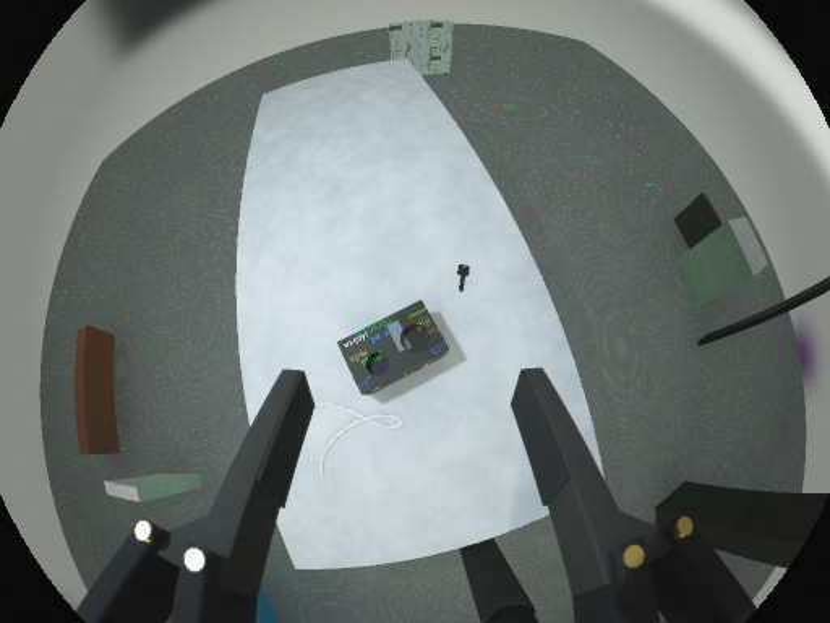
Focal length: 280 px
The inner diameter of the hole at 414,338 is 37 mm.
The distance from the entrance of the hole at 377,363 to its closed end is 14 mm.
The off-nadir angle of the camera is 18 deg.
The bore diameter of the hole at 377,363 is 29 mm.
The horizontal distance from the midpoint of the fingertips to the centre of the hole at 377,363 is 64 mm.
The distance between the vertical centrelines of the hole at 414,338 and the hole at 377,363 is 56 mm.
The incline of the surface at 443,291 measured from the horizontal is 0 deg.
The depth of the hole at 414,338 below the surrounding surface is 13 mm.
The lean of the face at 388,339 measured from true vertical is 90 deg.
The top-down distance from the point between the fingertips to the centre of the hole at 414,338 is 73 mm.
